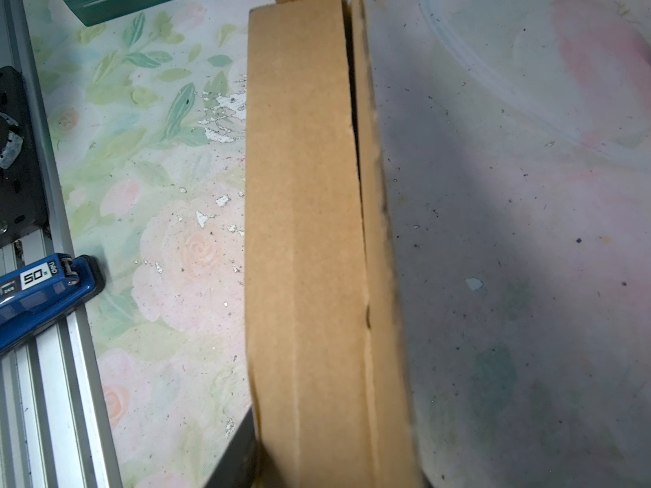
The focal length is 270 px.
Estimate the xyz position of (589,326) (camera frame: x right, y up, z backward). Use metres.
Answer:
(0.193, -0.057, -0.209)

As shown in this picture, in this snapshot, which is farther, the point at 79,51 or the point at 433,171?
the point at 79,51

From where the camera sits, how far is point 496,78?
273 mm

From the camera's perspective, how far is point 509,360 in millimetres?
206

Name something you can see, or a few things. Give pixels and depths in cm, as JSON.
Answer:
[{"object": "blue stapler", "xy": [0, 304], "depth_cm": 19.1}]

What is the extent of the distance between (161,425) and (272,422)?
197 millimetres

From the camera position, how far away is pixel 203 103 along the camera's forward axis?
0.28 metres

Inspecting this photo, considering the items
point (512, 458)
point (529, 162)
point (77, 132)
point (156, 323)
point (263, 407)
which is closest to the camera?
point (263, 407)

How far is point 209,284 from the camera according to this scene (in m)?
0.23

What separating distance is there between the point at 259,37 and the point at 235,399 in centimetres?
21.6

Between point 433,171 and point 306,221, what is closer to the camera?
point 306,221

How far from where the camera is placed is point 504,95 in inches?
10.51

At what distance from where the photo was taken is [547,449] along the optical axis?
0.19 meters

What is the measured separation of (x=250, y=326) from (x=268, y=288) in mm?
12

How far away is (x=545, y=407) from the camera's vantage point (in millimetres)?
196

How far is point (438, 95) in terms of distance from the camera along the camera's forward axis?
10.67 inches

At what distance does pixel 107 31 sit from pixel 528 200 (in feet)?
1.56

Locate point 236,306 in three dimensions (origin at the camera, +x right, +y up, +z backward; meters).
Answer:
(-0.075, -0.049, -0.226)
